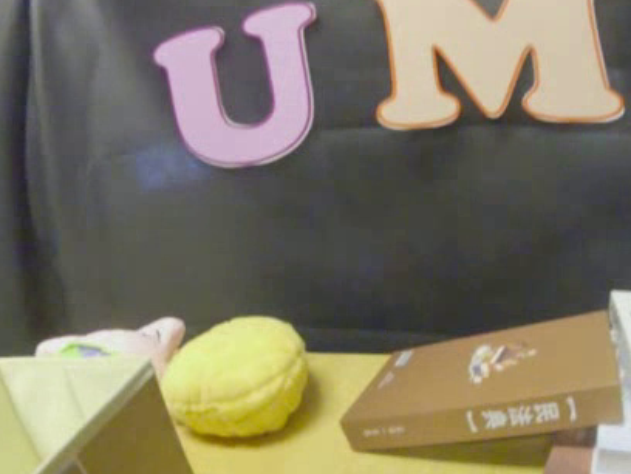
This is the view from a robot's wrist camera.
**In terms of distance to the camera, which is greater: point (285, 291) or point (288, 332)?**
I think point (285, 291).

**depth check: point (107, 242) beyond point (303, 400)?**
Yes.

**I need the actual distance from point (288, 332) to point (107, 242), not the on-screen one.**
Somewhere around 55 cm.

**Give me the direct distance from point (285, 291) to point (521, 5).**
Roughly 66 cm in a straight line.

